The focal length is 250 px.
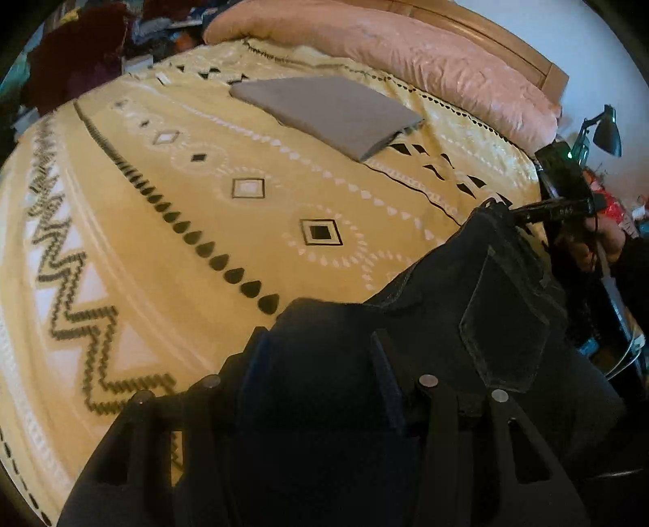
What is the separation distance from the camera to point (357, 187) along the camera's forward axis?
31.3 cm

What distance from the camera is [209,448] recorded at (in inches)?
1.89

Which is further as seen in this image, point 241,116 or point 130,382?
point 241,116

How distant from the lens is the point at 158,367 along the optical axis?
136mm

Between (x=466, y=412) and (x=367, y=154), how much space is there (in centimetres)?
38.0

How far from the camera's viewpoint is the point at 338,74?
58.2 centimetres

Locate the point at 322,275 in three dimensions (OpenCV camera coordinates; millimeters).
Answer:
(-1, 3, 218)

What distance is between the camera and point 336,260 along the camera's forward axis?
232 mm

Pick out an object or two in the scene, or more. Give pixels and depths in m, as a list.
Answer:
- yellow patterned bedspread [170,243]: 0.195 m

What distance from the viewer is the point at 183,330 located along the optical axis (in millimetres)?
158

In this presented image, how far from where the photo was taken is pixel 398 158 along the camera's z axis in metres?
0.385

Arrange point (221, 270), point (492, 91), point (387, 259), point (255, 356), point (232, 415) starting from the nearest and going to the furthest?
point (232, 415) → point (255, 356) → point (221, 270) → point (387, 259) → point (492, 91)

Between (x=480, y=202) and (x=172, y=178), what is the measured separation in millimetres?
475

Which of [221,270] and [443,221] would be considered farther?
[443,221]

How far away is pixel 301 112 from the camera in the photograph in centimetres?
38.4

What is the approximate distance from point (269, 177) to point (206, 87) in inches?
16.55

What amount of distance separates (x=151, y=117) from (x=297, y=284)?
17.86 inches

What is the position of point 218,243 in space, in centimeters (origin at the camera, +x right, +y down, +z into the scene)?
(-9.5, -2.6, 21.0)
